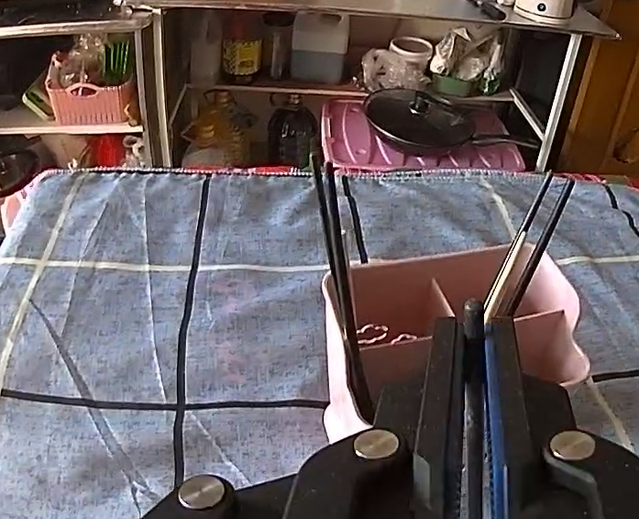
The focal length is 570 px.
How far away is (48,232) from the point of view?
0.555 meters

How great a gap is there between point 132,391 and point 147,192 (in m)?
0.257

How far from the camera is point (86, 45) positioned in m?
1.233

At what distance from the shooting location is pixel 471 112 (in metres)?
1.578

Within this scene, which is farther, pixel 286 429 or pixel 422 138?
pixel 422 138

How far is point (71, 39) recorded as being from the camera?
1.258m

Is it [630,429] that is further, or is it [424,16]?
[424,16]

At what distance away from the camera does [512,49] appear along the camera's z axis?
1.554 m

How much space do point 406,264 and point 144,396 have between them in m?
0.234

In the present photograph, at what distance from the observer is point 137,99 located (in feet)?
4.184

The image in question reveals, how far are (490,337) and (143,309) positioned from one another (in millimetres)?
423

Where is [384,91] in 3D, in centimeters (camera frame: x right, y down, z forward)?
(17.1, -46.2, 150.5)

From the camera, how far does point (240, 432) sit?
401 mm

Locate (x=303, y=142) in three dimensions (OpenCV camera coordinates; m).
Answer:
(-0.052, -0.347, 1.682)

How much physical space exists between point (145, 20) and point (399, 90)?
0.731 meters

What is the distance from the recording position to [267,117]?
172.9 cm

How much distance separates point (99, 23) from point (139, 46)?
4.46 inches

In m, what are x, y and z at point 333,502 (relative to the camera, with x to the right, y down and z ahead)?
(0.000, 0.034, 0.074)

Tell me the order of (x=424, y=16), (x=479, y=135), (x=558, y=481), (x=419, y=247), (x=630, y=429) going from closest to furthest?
1. (x=558, y=481)
2. (x=630, y=429)
3. (x=419, y=247)
4. (x=424, y=16)
5. (x=479, y=135)

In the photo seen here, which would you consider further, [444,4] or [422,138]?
[422,138]

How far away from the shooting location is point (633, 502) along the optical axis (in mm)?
63

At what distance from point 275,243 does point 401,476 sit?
18.97 inches

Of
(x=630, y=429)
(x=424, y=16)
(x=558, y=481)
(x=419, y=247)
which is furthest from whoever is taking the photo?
(x=424, y=16)
